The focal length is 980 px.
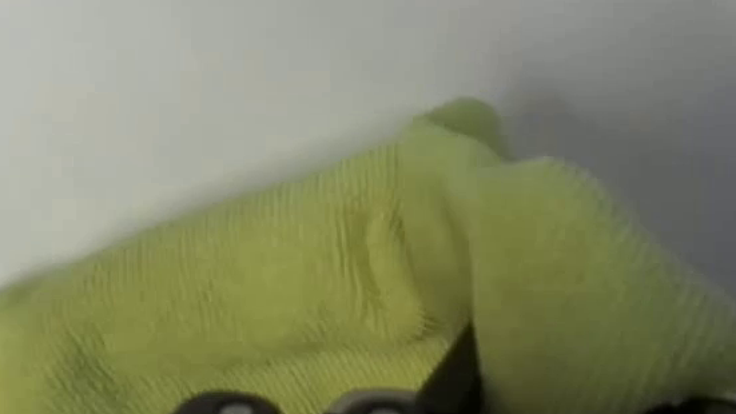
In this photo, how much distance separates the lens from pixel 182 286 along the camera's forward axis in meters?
0.20

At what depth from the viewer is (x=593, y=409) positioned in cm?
13.1

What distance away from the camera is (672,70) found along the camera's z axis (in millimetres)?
227

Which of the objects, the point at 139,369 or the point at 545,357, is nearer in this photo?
the point at 545,357

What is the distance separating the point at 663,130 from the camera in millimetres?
230

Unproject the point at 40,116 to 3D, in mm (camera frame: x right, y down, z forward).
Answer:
(-80, -22, 237)

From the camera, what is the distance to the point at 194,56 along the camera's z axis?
0.761ft

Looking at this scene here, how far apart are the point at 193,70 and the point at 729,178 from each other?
0.13 metres

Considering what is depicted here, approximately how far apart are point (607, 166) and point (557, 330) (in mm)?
100

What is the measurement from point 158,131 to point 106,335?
5.7 cm

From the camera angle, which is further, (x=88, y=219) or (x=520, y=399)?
(x=88, y=219)

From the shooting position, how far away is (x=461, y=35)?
0.23 meters

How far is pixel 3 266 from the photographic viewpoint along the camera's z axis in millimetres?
244

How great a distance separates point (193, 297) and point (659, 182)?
111 millimetres

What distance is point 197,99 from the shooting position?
23.4 cm

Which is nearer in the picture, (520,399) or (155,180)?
(520,399)

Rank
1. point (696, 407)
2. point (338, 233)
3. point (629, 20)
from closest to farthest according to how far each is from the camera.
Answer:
point (696, 407) < point (338, 233) < point (629, 20)

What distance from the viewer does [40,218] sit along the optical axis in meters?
0.24

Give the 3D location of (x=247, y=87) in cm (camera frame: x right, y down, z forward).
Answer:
(-2.9, -2.8, 23.3)

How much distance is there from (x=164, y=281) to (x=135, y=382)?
0.87 inches

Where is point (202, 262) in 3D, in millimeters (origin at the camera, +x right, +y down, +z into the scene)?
(-34, 11, 200)

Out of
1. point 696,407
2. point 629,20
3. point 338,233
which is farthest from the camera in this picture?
point 629,20

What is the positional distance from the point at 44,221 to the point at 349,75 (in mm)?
84
